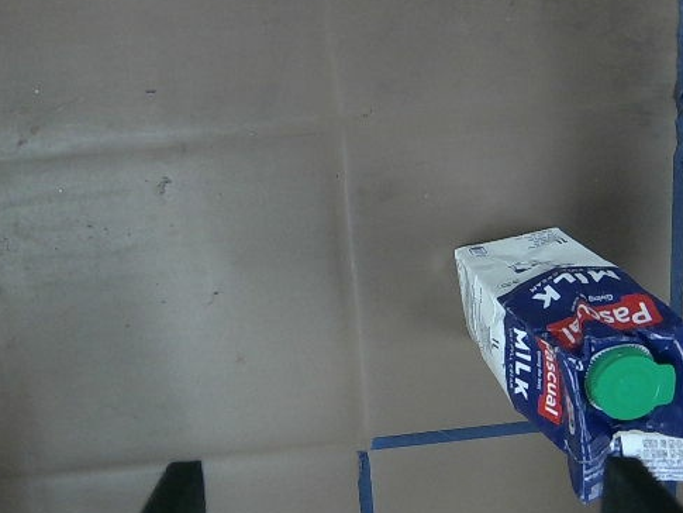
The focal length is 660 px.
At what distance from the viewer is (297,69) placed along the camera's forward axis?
0.42m

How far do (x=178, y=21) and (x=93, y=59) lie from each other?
0.06 meters

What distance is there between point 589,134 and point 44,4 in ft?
1.20

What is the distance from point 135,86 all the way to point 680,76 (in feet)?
1.19

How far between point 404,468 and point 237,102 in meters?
0.29

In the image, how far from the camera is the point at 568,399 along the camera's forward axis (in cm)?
29.0

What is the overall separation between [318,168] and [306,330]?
116 millimetres

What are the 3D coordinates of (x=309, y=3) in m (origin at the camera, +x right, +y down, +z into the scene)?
(-0.021, -0.161, 0.414)

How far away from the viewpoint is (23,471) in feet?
1.61

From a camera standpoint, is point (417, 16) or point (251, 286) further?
point (251, 286)

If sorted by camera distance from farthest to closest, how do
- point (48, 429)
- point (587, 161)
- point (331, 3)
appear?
point (48, 429) > point (587, 161) > point (331, 3)

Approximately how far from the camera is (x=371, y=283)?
463mm

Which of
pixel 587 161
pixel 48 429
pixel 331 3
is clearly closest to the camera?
pixel 331 3

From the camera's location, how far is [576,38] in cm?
42.5

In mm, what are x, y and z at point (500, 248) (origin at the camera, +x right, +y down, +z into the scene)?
(106, -5, 437)

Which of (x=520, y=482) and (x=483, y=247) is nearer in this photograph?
(x=483, y=247)

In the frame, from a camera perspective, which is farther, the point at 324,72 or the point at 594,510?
the point at 594,510

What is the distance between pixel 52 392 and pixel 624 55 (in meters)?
0.46

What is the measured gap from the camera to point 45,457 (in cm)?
48.9

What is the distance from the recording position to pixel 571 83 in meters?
0.43

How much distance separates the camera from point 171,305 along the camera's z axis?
0.46 meters

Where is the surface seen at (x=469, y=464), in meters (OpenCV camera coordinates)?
(0.097, 0.158, 0.501)

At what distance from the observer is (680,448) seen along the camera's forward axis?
287 millimetres
